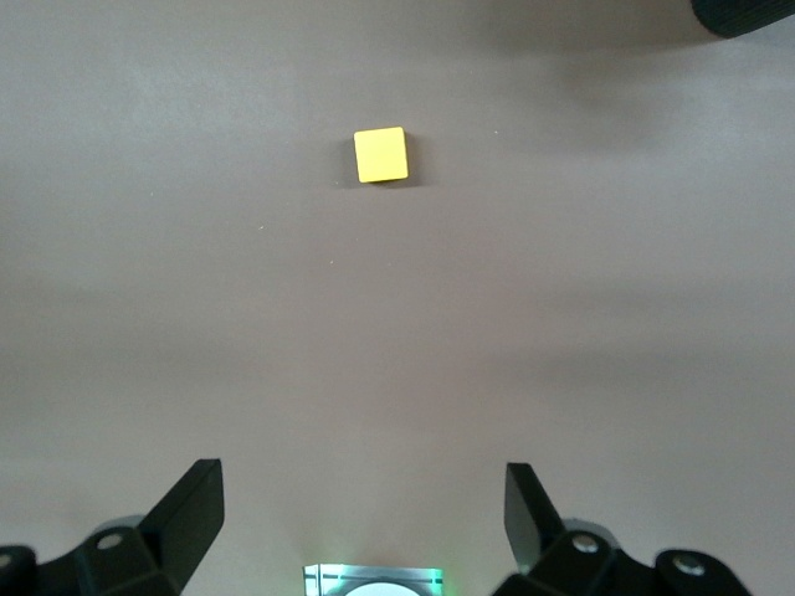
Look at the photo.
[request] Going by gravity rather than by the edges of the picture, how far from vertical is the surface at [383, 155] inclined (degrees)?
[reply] about 83 deg
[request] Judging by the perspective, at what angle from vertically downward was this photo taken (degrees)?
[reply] about 15 deg
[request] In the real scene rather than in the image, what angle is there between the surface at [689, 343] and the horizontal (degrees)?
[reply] about 0 deg
